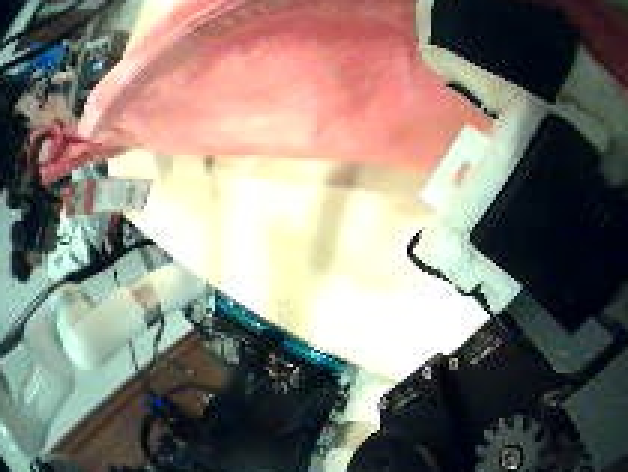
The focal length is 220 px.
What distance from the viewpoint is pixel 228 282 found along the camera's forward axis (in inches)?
14.98

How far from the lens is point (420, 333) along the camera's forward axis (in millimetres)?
248

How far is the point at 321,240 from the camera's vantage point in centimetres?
27.4

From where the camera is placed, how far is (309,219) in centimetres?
27.3

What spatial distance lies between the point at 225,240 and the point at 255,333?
0.783 feet

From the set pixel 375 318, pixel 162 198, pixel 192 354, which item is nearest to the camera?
pixel 375 318

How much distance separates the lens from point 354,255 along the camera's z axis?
260 millimetres

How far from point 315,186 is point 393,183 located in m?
0.088

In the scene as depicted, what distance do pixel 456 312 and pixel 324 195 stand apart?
207 mm

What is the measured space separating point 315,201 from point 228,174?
5.55 inches

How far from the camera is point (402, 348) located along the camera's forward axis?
0.266 meters

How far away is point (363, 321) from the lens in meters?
0.280

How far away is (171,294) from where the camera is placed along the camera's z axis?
15.93 inches

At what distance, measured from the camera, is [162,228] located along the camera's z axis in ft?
1.438

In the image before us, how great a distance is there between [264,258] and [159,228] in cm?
29.2

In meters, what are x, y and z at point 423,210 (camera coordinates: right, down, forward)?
(0.110, -0.027, 0.210)

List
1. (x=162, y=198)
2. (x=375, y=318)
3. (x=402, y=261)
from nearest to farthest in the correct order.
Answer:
(x=402, y=261) → (x=375, y=318) → (x=162, y=198)

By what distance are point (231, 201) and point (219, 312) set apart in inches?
12.15

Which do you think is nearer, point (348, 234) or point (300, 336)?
point (348, 234)

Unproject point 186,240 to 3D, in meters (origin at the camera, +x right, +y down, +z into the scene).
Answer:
(-0.240, 0.007, 0.405)

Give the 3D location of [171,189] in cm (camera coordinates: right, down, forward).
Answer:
(-26.5, -8.6, 38.7)

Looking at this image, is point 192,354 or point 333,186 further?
point 192,354

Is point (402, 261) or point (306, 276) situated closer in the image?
point (402, 261)
